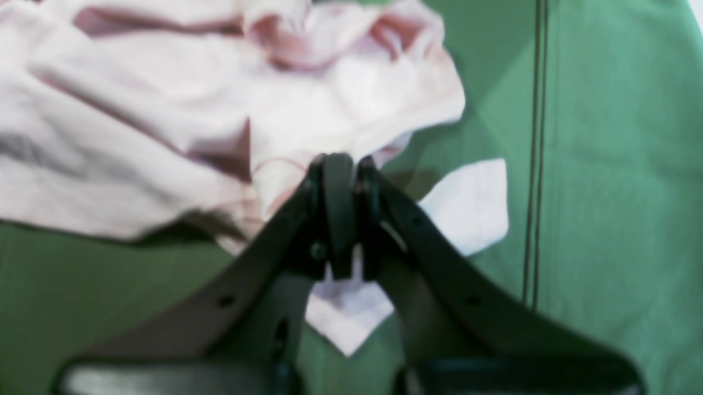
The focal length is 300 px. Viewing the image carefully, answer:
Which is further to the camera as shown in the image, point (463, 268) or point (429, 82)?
point (429, 82)

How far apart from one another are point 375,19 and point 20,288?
0.293 meters

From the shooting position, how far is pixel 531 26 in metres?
0.255

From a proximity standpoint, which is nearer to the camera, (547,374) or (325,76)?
(547,374)

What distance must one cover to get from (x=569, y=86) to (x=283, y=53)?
0.732 feet

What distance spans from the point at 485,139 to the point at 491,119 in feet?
0.060

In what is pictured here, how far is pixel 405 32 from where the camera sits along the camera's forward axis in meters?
0.214

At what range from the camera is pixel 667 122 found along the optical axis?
0.227 metres

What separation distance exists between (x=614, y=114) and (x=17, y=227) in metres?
0.428

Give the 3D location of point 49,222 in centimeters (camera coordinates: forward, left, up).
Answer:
(18.6, 18.9, -1.5)

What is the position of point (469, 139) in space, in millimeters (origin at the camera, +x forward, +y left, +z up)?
(224, -88, 44)

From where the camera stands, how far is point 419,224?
83mm

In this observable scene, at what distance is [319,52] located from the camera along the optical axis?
21.1 centimetres

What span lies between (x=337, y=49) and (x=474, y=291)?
199 millimetres

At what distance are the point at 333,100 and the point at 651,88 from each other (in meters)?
0.254

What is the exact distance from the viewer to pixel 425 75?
207mm

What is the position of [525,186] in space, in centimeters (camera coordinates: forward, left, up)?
(21.4, -12.3, 0.8)

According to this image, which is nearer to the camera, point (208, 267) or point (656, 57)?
point (208, 267)

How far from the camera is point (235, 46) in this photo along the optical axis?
0.222 metres

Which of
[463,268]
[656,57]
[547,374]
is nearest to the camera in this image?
[547,374]

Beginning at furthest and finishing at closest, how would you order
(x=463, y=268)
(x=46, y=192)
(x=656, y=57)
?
1. (x=656, y=57)
2. (x=46, y=192)
3. (x=463, y=268)

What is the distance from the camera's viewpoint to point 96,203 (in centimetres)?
18.3

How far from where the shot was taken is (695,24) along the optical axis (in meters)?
0.251
